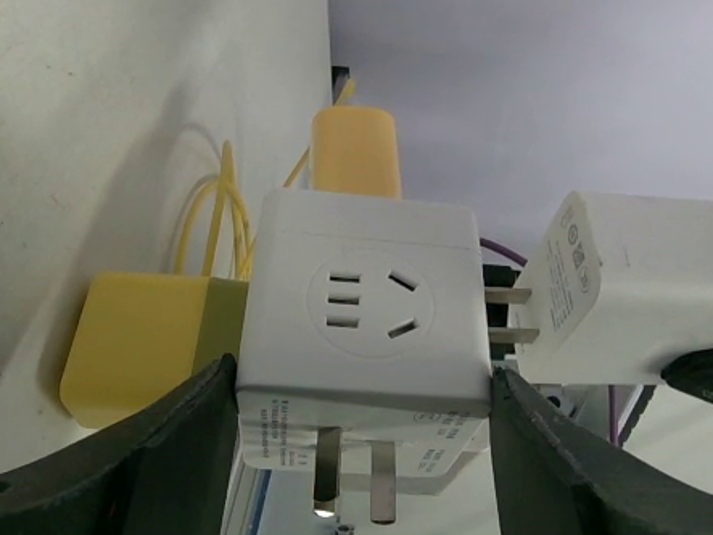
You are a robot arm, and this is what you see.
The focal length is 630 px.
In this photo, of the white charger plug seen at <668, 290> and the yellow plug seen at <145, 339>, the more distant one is the yellow plug.
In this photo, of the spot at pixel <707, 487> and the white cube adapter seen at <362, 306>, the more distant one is the spot at pixel <707, 487>.
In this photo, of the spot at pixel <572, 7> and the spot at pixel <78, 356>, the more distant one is the spot at pixel <572, 7>.
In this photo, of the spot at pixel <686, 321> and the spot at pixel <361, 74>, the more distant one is the spot at pixel <361, 74>.
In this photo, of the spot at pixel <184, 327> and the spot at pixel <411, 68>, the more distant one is the spot at pixel <411, 68>.
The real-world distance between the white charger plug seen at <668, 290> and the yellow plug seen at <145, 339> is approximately 0.131 m.
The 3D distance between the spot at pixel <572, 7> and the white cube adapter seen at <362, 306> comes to 0.550 m.
